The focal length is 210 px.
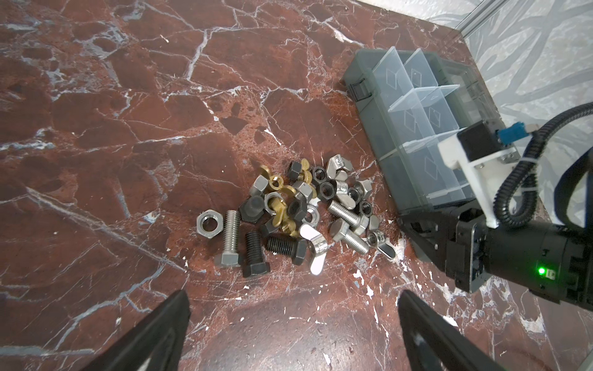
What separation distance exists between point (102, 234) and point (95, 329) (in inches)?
2.66

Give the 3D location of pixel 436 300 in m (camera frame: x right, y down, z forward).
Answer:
(0.195, 0.148, 0.284)

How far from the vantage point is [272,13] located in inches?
12.93

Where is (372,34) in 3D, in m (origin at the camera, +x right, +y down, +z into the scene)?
(0.154, -0.280, 0.411)

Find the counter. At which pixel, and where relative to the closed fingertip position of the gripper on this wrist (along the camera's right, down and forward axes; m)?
[96,128], offset (-0.190, -0.101, 0.103)

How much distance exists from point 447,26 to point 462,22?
6.5cm

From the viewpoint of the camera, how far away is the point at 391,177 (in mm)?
298

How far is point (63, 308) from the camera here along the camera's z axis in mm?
157

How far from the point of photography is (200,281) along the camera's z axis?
194mm

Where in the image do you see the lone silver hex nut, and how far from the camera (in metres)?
(209, 221), 0.211 metres

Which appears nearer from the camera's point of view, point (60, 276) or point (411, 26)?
point (60, 276)

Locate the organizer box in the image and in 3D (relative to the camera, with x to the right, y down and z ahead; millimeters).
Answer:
(365, 106), at (105, -109, 308)

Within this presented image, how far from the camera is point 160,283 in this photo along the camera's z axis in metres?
0.18

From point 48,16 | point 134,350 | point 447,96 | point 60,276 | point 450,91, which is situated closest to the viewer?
point 134,350

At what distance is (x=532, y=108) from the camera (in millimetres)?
504

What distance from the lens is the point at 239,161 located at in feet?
0.79

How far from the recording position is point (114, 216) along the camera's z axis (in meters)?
0.18

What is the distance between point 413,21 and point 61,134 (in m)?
0.66

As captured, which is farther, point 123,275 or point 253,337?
point 253,337

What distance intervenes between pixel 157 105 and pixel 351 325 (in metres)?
0.31
